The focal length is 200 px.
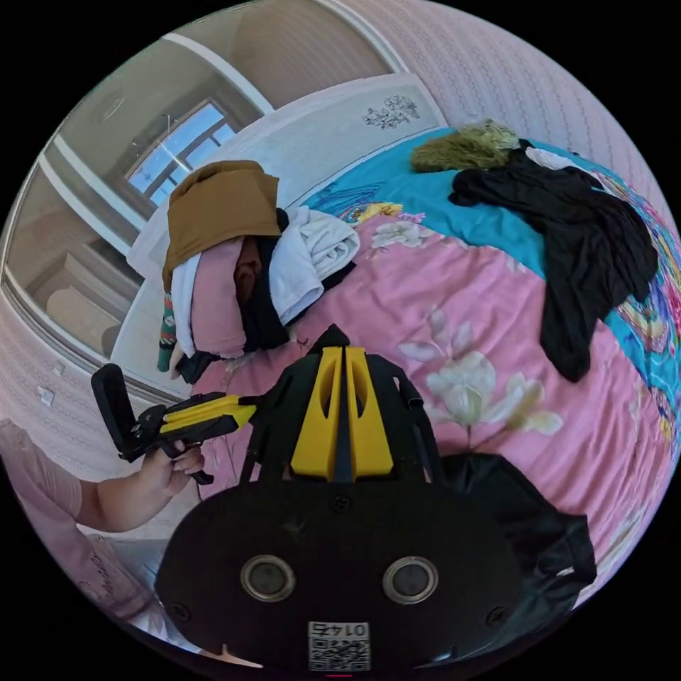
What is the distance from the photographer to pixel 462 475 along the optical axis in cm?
13.3

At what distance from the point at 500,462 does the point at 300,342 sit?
30.5 centimetres

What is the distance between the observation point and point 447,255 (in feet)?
0.827

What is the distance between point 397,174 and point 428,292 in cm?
53.9

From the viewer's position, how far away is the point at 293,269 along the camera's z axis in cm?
27.3

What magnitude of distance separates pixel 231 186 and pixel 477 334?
368 mm

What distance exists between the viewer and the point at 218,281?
0.759ft

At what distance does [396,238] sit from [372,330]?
7.59 inches

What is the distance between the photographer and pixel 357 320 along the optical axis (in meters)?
0.276

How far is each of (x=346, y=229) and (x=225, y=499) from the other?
0.340 metres

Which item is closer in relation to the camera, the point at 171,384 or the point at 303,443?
the point at 303,443

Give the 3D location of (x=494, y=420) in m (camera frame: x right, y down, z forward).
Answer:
(0.143, 0.068, 0.147)

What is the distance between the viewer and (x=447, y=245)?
0.857 feet

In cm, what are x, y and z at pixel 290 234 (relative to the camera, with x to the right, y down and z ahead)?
(-8.3, -17.8, 27.9)

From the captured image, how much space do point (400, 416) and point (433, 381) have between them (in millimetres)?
140

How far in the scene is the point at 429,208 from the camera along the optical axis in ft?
1.067

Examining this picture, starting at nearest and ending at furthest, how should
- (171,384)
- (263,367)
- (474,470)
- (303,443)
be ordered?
1. (303,443)
2. (474,470)
3. (263,367)
4. (171,384)

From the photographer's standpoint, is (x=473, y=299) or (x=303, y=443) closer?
(x=303, y=443)

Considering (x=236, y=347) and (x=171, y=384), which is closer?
(x=236, y=347)

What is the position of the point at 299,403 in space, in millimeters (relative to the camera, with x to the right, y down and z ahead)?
(-19, 23, 81)

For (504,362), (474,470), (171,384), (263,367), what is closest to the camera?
(474,470)

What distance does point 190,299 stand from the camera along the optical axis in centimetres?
23.2

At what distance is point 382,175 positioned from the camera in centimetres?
51.5
